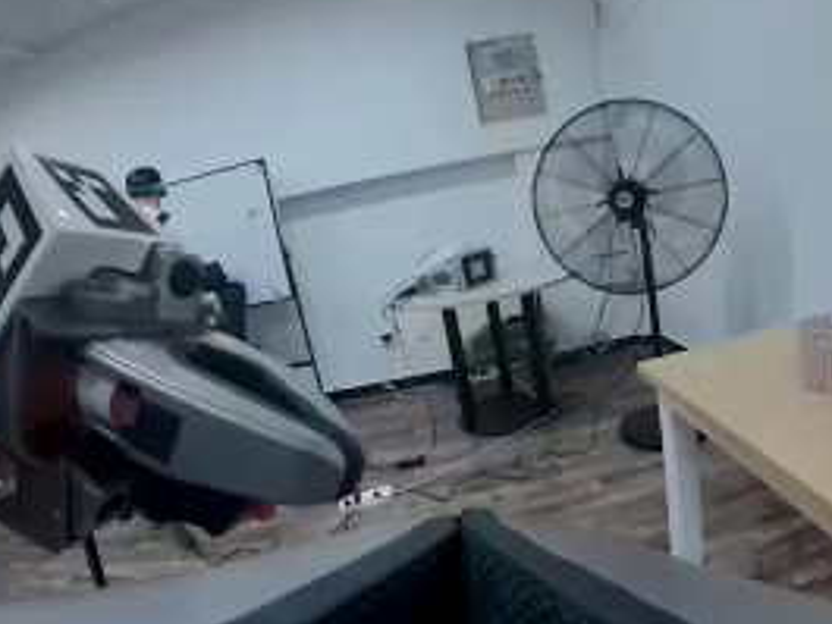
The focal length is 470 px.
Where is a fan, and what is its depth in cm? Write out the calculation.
Pixel: (632, 180)
Edges: (561, 133), (701, 263)
Size in the image = √((701 - 561)² + (263 - 133)²) = 191 px
Actual size ≈ 78.1 cm
Distance from the camera = focal length · actual size / size in the image = 470 · 78.1 / 191 = 192.2 cm
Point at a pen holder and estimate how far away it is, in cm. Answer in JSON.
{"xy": [827, 355], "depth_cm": 54.9}
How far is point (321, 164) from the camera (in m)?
2.895
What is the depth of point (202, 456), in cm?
14.2
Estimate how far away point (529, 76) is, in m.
2.958
